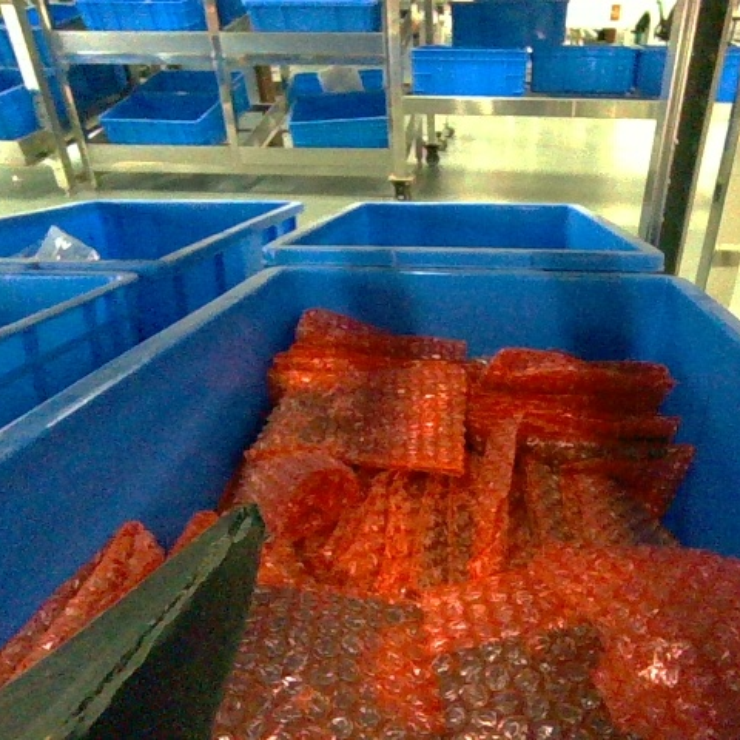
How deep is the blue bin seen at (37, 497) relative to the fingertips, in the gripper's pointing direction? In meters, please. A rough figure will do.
0.10 m
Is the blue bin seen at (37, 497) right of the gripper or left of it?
Left
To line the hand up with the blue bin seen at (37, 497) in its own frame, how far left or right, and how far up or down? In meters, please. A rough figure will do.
0.17 m left and 0.08 m down
